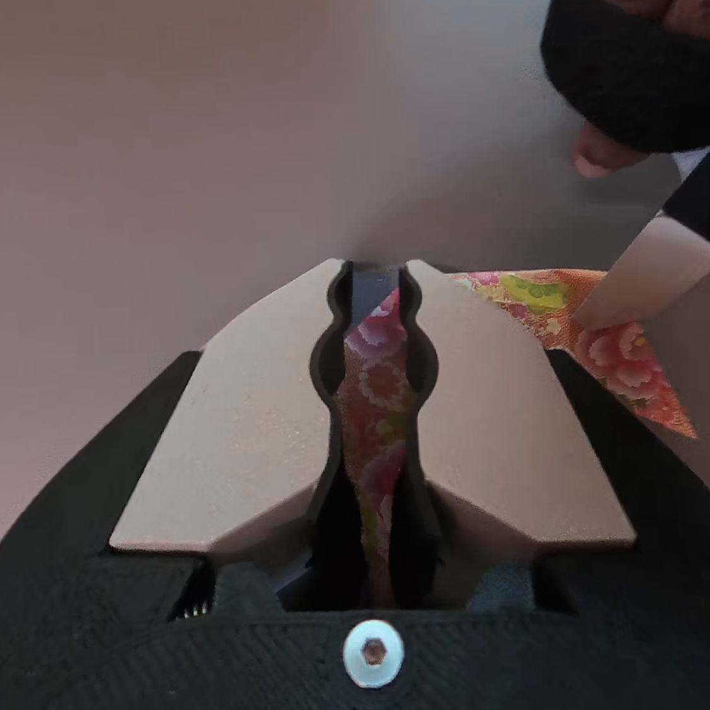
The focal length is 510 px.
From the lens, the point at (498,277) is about 15.1 cm away.
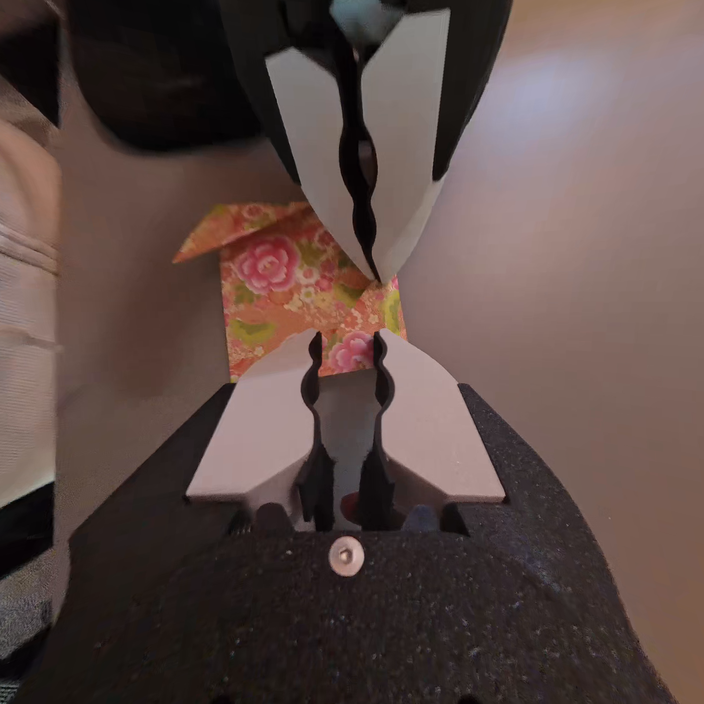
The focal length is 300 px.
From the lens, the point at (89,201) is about 17.0 cm away.
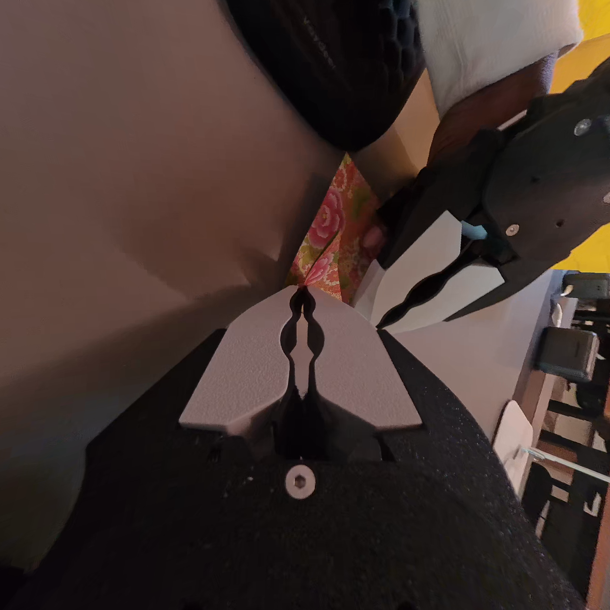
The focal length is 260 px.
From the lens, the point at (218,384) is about 7.4 cm away.
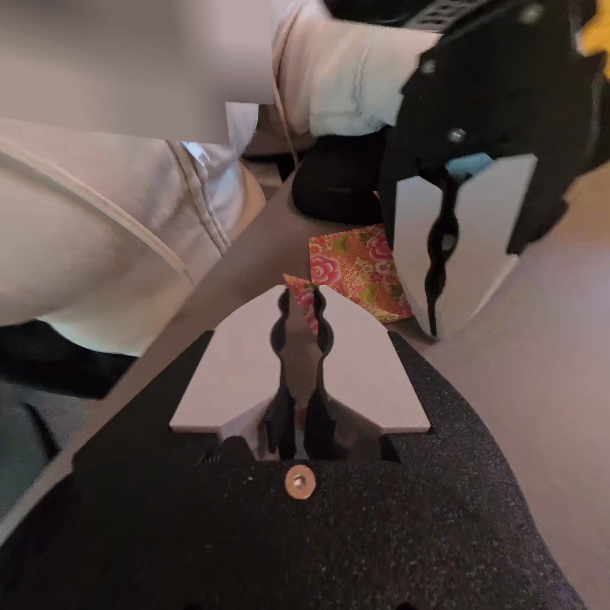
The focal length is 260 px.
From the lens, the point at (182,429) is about 6.3 cm away.
